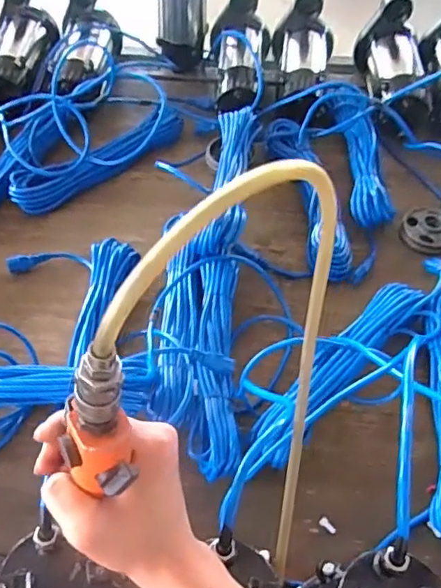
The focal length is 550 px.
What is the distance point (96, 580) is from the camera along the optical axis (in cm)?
38.2

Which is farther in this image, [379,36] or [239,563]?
[379,36]

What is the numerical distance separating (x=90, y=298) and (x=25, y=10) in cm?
74.2

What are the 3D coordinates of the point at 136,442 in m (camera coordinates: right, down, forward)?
(-0.051, 0.091, 0.328)

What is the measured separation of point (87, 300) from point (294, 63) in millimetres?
664

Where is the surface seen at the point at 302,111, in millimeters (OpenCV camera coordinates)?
(145, -325, 1038)

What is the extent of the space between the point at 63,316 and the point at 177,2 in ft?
2.290

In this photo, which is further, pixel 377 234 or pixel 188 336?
pixel 377 234

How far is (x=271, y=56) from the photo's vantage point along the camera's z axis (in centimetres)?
124.5

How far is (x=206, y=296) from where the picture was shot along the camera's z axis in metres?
0.798

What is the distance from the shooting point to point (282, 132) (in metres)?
1.049

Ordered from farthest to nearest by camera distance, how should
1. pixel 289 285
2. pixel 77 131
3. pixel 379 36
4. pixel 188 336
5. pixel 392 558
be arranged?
pixel 379 36, pixel 77 131, pixel 289 285, pixel 188 336, pixel 392 558

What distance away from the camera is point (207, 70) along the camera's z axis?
47.97 inches

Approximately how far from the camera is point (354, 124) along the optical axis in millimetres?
1068

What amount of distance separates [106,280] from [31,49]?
63.1 cm

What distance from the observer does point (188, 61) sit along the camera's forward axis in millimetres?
1198

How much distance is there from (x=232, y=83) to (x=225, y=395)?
0.637 meters

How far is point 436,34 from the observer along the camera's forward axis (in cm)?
120.9

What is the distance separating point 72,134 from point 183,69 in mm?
316

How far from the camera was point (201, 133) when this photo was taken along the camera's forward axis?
1098 mm

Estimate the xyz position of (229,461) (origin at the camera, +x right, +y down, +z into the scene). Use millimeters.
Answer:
(10, 199, 641)

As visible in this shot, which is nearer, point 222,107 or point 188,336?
point 188,336

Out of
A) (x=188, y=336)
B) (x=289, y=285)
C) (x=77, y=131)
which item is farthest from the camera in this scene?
(x=77, y=131)
